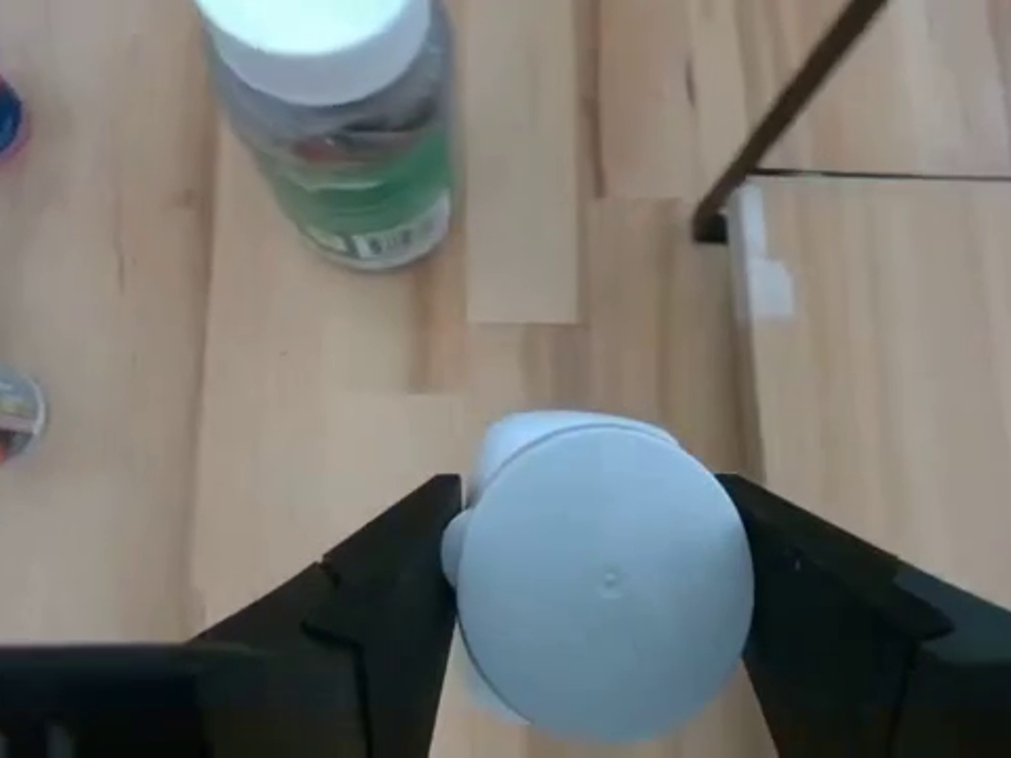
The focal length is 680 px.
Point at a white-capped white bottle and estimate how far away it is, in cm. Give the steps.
Pixel: (599, 580)
Edges: (447, 575), (755, 575)
Span in pixels = 755 - 447 = 308 px
Actual span ~ 4.0 cm
Depth = focal length * actual span / span in pixels = 680 * 4.0 / 308 = 8.8 cm
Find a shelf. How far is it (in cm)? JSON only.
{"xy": [957, 380], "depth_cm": 21.3}
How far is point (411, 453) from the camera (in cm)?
24.0
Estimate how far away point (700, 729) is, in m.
0.229
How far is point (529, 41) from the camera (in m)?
0.273
